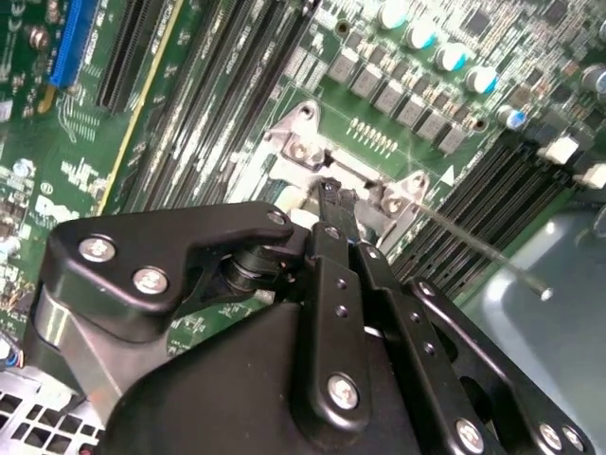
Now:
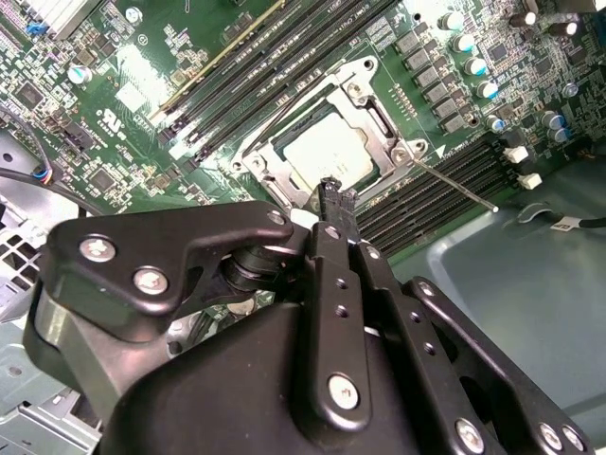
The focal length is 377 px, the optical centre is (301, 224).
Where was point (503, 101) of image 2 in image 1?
[512, 83]
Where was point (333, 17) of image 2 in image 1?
[235, 76]
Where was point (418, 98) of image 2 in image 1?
[389, 125]
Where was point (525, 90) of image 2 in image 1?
[539, 55]
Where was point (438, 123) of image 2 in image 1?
[430, 146]
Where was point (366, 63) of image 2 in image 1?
[305, 110]
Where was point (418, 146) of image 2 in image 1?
[415, 181]
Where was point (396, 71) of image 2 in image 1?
[346, 105]
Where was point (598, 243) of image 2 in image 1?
out of view
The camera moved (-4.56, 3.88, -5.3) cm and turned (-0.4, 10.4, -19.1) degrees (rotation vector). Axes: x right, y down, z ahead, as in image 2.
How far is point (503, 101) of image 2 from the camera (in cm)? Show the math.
Match in image 1: (512, 83)
Lens distortion: small
Without the rotation = (512, 83) rotated by (0.4, -10.4, 19.1) degrees = (462, 152)
Disparity in y = 152 − 101 = 51 px
Pixels from centre = 152 − 224 = -72 px
Depth = (focal length × move down − pixels from centre × move ahead) / disparity = (377 × 3.88 − (-72) × (-5.3)) / 51 = (1462.76 − 381.6) / 51 = 1081.16 / 51 = 21.2 cm
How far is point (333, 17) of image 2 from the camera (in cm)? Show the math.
Match in image 1: (235, 76)
Lens distortion: small
Without the rotation = (235, 76) rotated by (0.4, -10.4, 19.1) degrees = (218, 42)
Disparity in x = 218 − 333 = -115 px
Pixels from centre = 218 − 301 = -83 px
Depth = (focal length × move right − pixels from centre × move ahead) / disparity = (377 × (-4.56) − (-83) × (-5.3)) / (-115) = (-1719.12 − 439.9) / (-115) = -2159.02 / (-115) = 18.8 cm
